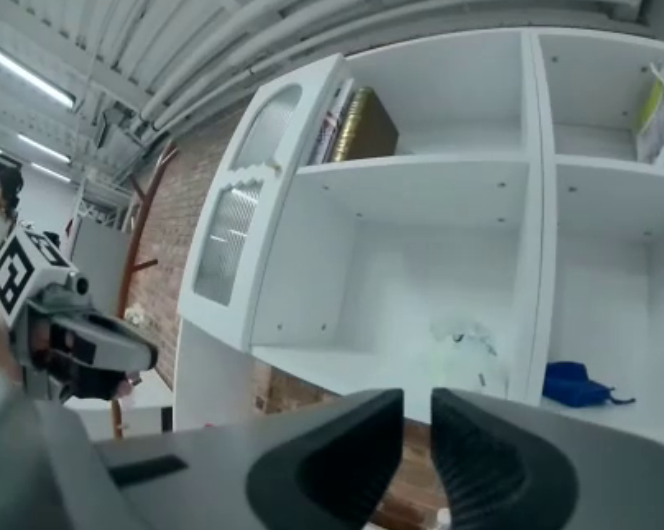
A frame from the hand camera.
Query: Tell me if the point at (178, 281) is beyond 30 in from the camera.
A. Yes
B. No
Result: A. Yes
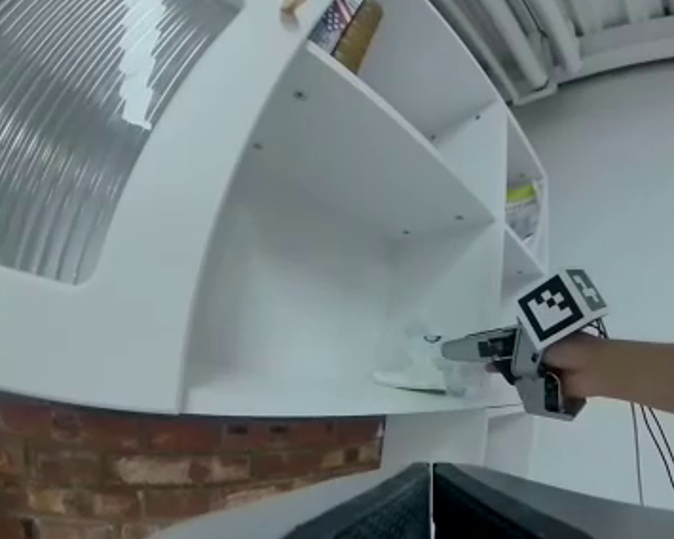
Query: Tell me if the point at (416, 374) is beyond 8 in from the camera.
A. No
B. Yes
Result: B. Yes
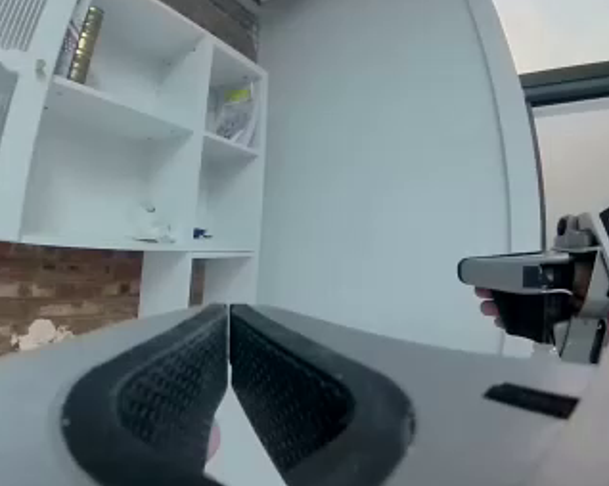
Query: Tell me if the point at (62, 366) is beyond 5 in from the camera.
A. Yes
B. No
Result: B. No
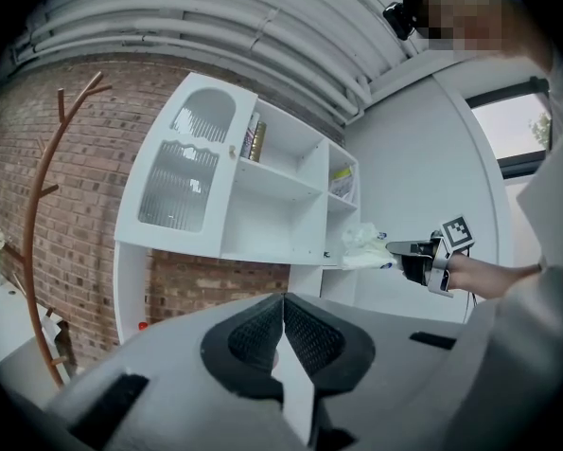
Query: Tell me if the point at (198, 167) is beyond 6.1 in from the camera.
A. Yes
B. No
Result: A. Yes
